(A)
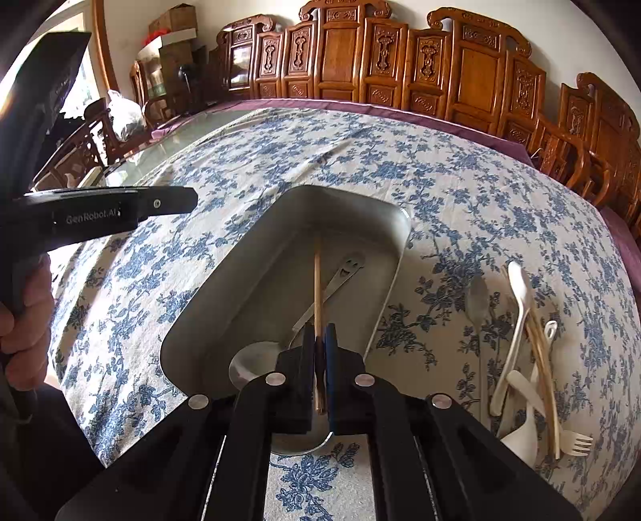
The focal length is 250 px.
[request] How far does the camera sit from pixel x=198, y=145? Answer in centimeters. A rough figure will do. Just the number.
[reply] 49
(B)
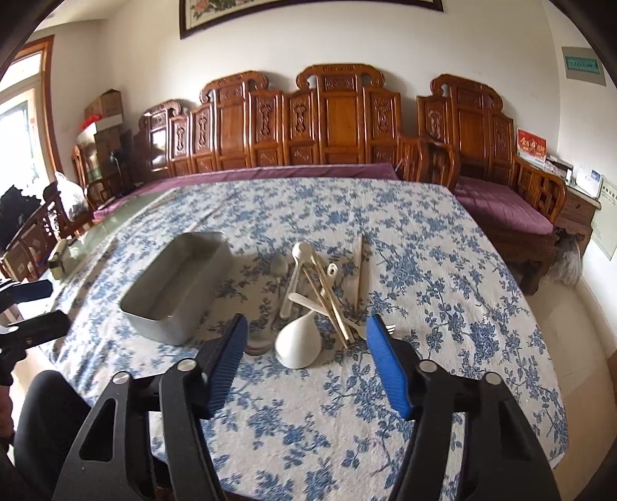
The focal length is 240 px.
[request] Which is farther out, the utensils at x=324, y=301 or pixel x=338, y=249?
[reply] pixel x=338, y=249
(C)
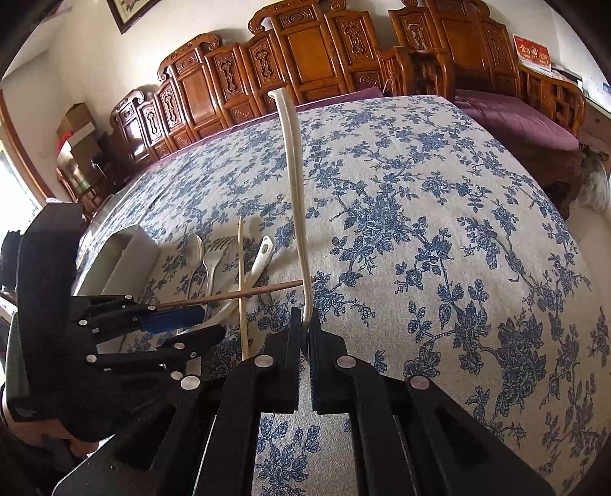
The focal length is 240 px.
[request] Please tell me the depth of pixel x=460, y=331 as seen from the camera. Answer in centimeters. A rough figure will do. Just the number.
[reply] 13
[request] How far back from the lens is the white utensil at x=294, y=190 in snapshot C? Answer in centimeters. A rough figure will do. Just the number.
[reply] 8
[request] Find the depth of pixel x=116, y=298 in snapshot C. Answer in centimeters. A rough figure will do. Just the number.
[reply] 15
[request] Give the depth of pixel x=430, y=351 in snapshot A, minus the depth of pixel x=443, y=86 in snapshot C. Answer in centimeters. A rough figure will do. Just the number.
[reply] -28
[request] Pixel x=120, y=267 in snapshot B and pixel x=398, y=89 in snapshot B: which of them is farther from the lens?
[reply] pixel x=398, y=89 in snapshot B
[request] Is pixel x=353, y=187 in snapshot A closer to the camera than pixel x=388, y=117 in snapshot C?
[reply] yes
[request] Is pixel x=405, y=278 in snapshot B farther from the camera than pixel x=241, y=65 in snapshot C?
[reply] no
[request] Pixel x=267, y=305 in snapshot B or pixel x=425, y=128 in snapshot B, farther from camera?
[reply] pixel x=425, y=128 in snapshot B
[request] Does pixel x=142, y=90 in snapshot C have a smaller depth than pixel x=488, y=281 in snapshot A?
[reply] no
